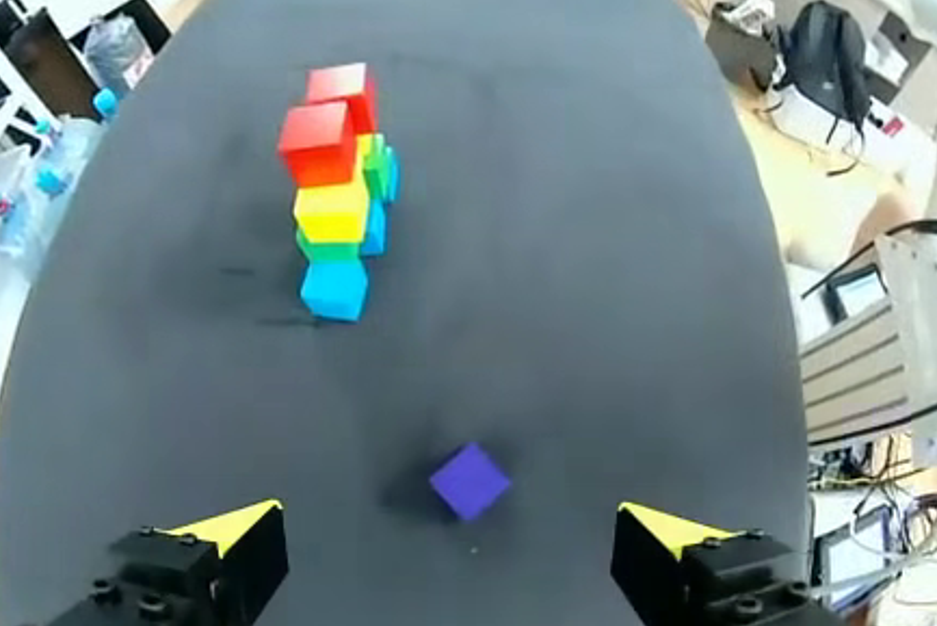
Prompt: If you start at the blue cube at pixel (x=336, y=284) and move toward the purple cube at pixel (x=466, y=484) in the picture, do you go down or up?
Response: Down.

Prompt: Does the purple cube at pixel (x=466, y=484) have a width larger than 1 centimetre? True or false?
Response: True.

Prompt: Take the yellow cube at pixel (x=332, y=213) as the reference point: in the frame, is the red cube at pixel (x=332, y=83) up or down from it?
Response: Up.

